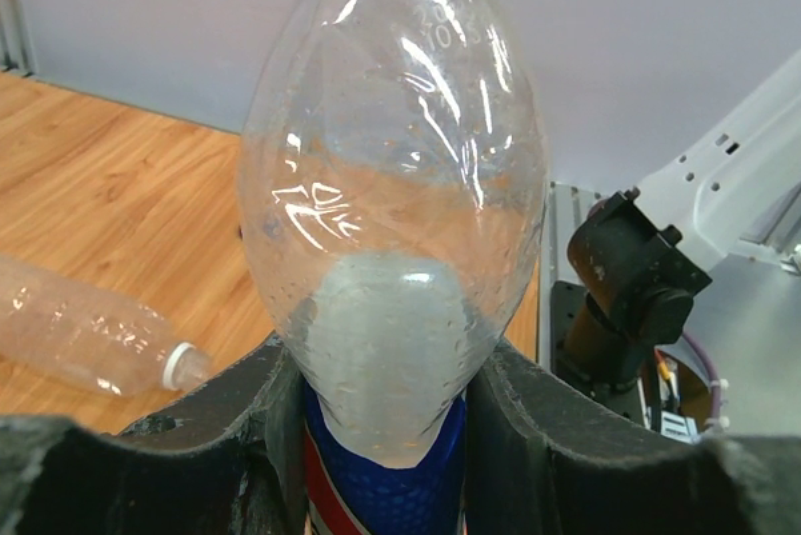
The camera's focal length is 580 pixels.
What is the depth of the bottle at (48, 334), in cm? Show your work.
Actual span ≈ 5.9 cm
Opposite edges: (37, 369), (67, 279)
Span in pixels = sqrt((67 - 37)^2 + (369 - 279)^2) = 95 px
Distance from the camera = focal length * actual span / span in pixels = 580 * 5.9 / 95 = 36.0 cm
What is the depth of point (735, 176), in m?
0.36
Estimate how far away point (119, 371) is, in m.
0.36
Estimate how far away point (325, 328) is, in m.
0.08
